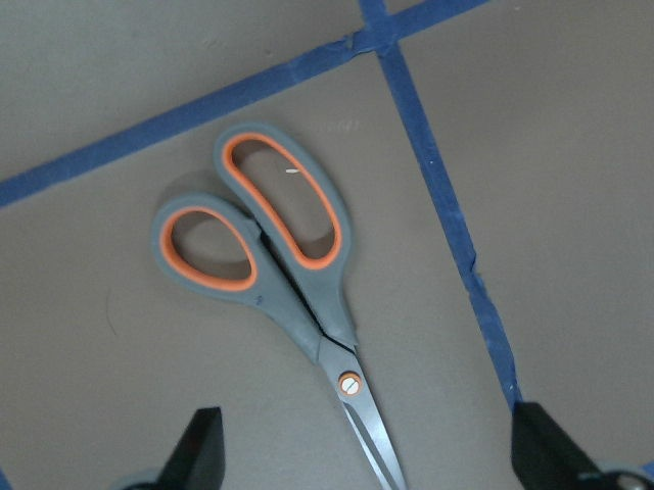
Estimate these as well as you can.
What's the depth of the surface at [28, 466] in this frame? In cm, please. Just the number.
Answer:
22.0
Can you measure the surface at [140, 309] to the spot at [113, 92]? In cm, please. Just the number.
Answer:
9.2
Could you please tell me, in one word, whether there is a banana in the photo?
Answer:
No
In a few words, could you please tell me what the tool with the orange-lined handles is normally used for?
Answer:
Cutting paper or fabric
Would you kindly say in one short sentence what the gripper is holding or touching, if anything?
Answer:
The gripper isn't holding or touching any object.
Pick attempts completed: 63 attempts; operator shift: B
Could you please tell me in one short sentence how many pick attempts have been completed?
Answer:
63 pick attempts have been completed.
What's the distance to the spot at [113, 92] from the camera position? In cm, please. Just the number.
Answer:
19.3
